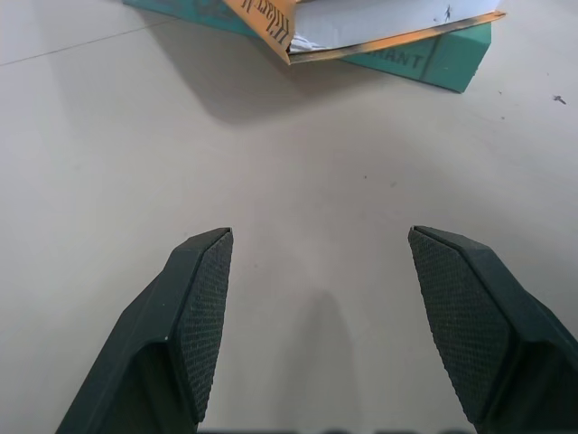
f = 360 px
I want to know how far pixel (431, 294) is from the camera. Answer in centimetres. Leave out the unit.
9.2
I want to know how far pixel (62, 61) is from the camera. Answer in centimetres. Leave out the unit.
19.9
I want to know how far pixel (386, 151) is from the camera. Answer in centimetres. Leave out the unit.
17.1
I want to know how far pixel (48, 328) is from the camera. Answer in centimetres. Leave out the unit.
10.9
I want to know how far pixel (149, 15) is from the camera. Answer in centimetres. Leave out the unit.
23.5
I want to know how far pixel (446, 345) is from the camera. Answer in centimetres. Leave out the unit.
8.1
